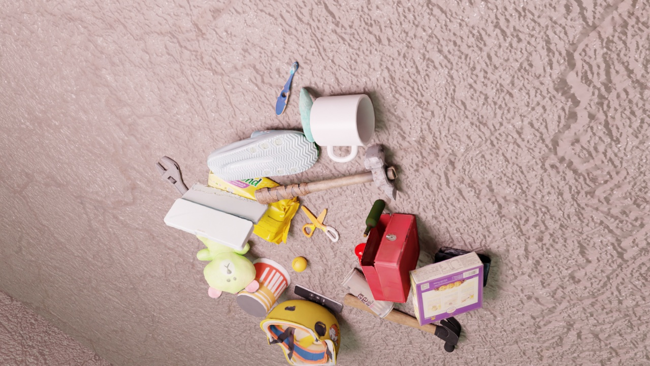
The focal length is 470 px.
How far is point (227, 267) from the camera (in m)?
1.21
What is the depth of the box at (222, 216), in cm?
103.2
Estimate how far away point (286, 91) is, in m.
0.90
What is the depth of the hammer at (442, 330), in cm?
121.4
